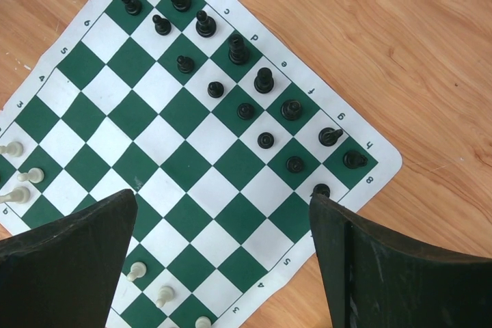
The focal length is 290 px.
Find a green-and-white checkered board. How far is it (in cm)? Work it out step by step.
Pixel: (119, 126)
Endpoints: (53, 46), (291, 275)
Apparent size = √((291 - 53)² + (275 - 46)²) = 330 px
True size ≈ 33.3 cm
Depth = focal length × true size / apparent size = 290 × 33.3 / 330 = 29.3 cm
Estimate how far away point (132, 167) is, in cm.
29.6
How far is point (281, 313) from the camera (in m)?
0.293
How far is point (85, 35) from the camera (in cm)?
29.3
